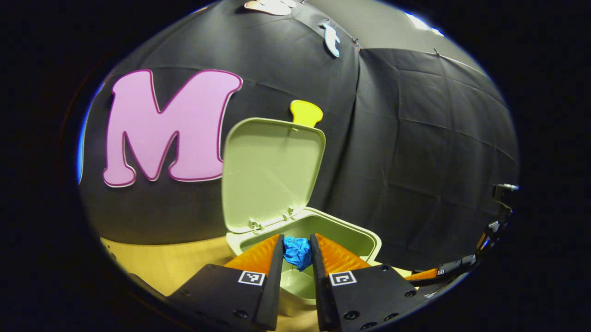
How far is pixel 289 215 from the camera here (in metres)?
0.25

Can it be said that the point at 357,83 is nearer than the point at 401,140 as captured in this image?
Yes

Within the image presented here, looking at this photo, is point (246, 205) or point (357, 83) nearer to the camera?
point (246, 205)

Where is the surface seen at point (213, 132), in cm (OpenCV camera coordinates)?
(-18.2, -9.7, 28.2)

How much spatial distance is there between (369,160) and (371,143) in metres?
0.07

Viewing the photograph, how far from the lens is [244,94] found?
0.29m

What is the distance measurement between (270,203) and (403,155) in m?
0.58

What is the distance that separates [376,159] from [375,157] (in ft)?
0.05

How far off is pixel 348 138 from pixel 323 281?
52.5 centimetres

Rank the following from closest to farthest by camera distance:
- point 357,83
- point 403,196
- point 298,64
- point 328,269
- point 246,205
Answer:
point 328,269 → point 246,205 → point 298,64 → point 357,83 → point 403,196

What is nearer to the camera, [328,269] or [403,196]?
[328,269]

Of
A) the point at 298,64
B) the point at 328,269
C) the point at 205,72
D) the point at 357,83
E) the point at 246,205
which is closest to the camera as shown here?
the point at 328,269

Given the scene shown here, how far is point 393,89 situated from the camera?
0.45 m

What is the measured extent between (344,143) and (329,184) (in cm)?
18.0

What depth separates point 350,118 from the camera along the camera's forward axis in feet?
1.60

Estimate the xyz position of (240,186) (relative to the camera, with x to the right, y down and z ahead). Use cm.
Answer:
(-6.8, 2.3, 17.4)

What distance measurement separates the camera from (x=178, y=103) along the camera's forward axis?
207 mm

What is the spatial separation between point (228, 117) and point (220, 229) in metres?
0.37

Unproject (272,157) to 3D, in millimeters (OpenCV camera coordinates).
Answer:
(-31, -21, 199)

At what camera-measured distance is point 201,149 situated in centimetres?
27.6

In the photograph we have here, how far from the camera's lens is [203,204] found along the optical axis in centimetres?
33.3

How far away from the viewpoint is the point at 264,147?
183mm

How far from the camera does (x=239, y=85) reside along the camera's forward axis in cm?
27.7
